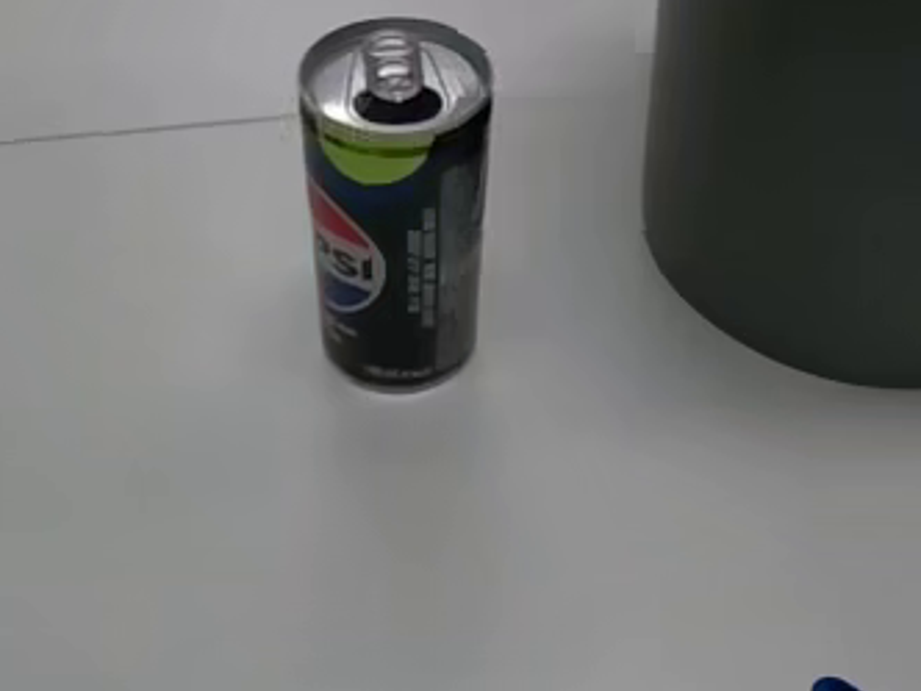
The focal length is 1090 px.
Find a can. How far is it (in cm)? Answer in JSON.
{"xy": [392, 212], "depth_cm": 29.8}
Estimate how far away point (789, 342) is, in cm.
34.9
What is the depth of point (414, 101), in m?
0.285
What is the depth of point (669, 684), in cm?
29.3
